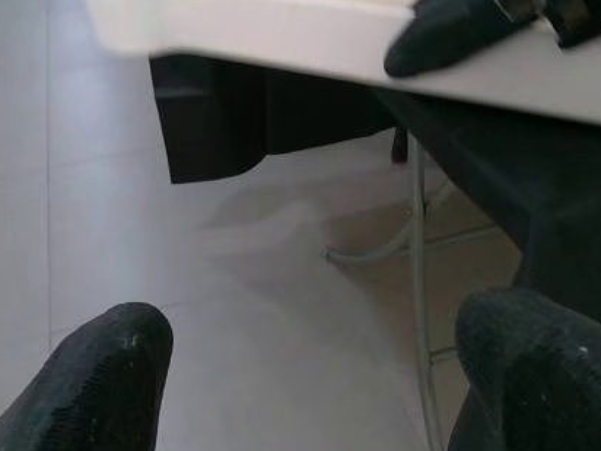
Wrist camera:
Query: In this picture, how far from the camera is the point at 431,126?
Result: 32.9 centimetres or so.
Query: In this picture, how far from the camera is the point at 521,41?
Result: 26.2 centimetres or so.
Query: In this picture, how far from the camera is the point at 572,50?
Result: 25.1 centimetres or so.
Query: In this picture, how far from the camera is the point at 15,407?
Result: 6.8 centimetres or so.
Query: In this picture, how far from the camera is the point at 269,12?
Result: 31.6 centimetres or so.
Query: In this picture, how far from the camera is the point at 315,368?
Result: 98.1 centimetres or so.
